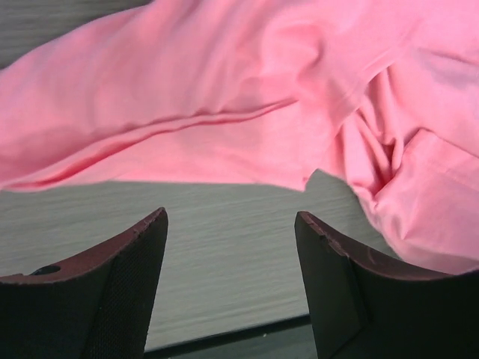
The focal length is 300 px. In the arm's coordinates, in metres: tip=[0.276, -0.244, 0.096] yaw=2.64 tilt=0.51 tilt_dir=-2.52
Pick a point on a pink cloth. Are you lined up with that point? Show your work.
Pink cloth: at (220, 91)
Going straight down, the gripper lands at: (208, 162)
Offset right in the image ~ 0.009 m
Offset up in the image ~ 0.052 m
Image right, in the arm's axes = (cos(yaw), sin(yaw)) = (cos(2.64), sin(2.64)) = (-0.877, 0.481)
Image up, in the arm's axes = (-sin(yaw), cos(yaw)) = (-0.481, -0.877)
Move = offset right * image right + offset up * image up = 0.009 * (-0.877, 0.481) + 0.052 * (-0.481, -0.877) = (-0.033, -0.041) m
Goal = tip + move = (0.276, -0.244) + (-0.033, -0.041) = (0.243, -0.285) m
Length of the move = sqrt((-0.033)**2 + (-0.041)**2) = 0.053 m
Lined up (within 0.02 m)? 0.053 >= 0.02, so no
